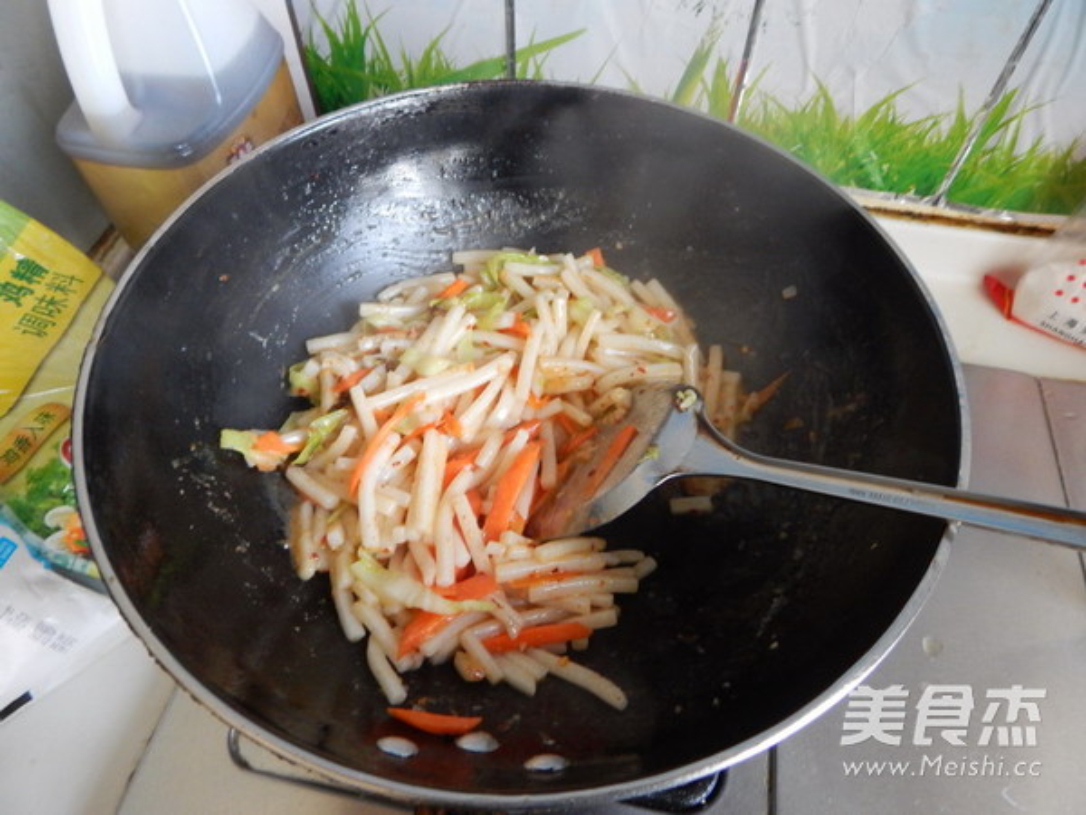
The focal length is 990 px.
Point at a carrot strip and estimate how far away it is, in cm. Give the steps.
Location: (538, 636)
Edges: (484, 645), (590, 629)
Apparent span = sqrt((590 - 484)**2 + (645 - 629)**2) = 107 px
Physical span ~ 4.4 cm
Distance from the camera = focal length * physical span / apparent span = 990 * 4.4 / 107 = 40.7 cm
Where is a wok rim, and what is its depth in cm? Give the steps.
Location: (485, 797)
Edges: (80, 500), (956, 529)
Apparent span = sqrt((956 - 80)**2 + (529 - 500)**2) = 876 px
Physical span ~ 28.3 cm
Distance from the camera = focal length * physical span / apparent span = 990 * 28.3 / 876 = 32.0 cm
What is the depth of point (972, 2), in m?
0.425
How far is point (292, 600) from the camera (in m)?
0.404
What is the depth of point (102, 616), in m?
0.440
